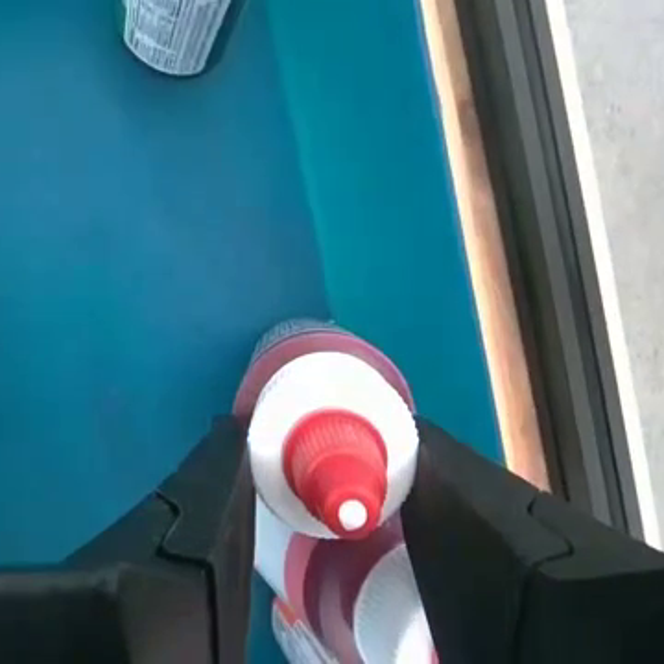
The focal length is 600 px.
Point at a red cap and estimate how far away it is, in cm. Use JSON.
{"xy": [332, 452], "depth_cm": 8.3}
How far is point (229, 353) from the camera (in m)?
0.194
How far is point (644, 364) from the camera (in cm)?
124.1
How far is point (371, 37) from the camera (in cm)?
16.1
